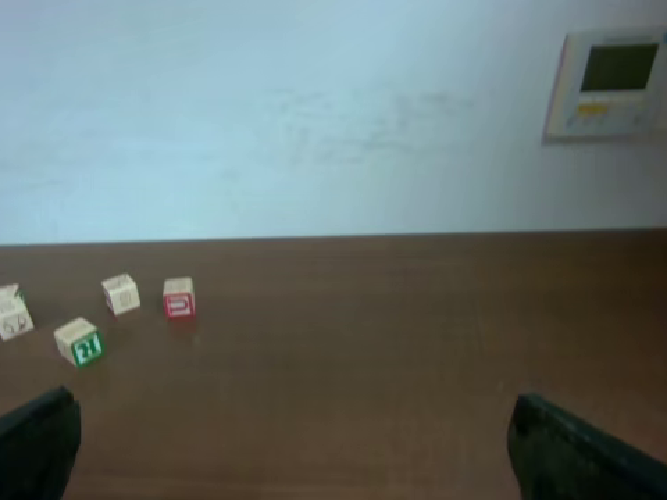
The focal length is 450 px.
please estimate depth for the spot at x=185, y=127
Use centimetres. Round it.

57 cm

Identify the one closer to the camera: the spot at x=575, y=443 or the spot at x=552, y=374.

The spot at x=575, y=443

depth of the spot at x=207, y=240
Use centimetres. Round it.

64 cm

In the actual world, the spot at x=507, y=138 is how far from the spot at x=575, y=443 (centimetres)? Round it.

61 cm

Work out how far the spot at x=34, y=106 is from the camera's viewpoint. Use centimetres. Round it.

54 cm

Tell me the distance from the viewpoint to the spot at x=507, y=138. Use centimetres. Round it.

62 cm

